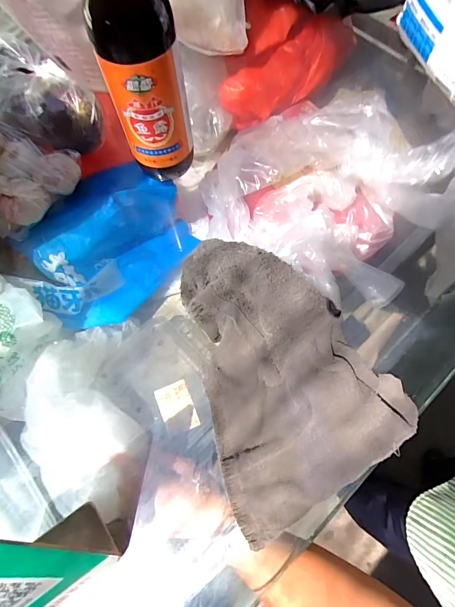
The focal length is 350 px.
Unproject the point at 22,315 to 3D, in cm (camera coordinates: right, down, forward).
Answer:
(-23.8, 1.4, 40.0)

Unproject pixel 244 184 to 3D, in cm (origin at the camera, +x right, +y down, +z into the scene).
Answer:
(2.4, -16.9, 49.4)

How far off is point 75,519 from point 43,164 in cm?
38.5

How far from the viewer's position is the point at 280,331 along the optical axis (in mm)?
324

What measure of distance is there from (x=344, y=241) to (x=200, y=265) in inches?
10.32

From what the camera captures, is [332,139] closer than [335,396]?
No

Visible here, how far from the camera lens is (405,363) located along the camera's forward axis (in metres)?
0.35

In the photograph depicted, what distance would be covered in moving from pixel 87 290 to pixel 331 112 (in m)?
0.41

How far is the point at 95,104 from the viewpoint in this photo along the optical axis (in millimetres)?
422

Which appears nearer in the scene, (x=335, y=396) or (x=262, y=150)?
(x=335, y=396)

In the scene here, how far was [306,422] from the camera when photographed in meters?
0.33

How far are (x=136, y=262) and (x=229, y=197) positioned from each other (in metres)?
0.17

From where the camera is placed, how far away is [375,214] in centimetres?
54.1

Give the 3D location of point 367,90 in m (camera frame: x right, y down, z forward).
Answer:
(0.270, -0.411, 0.674)

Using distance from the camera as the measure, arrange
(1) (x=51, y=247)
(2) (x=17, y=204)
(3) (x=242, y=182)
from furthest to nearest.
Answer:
(3) (x=242, y=182)
(1) (x=51, y=247)
(2) (x=17, y=204)

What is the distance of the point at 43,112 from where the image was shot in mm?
405

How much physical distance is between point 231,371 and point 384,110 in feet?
1.37

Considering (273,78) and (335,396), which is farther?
(273,78)

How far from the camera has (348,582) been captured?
0.29m

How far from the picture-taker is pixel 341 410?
12.02 inches

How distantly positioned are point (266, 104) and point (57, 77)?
0.30 m

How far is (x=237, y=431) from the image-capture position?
331 millimetres

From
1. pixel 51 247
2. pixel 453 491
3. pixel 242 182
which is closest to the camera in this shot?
pixel 51 247
